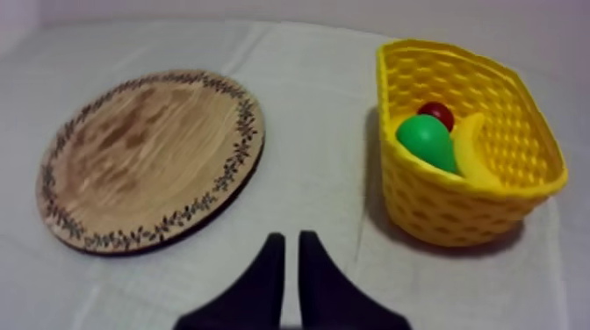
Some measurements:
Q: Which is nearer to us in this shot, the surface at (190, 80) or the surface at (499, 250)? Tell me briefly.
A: Looks like the surface at (499, 250).
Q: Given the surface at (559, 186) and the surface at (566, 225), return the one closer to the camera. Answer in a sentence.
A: I'd say the surface at (559, 186).
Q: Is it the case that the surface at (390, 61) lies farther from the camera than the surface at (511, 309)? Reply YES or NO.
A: YES.
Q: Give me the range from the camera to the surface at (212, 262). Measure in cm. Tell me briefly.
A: Roughly 28.5 centimeters.
